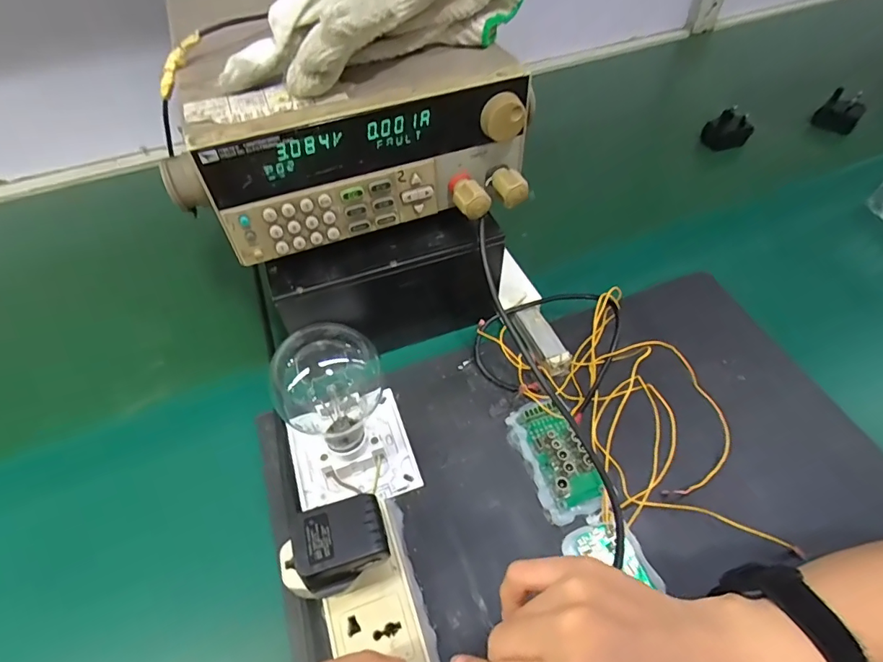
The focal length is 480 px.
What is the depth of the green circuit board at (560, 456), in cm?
36.2
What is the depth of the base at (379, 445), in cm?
36.3
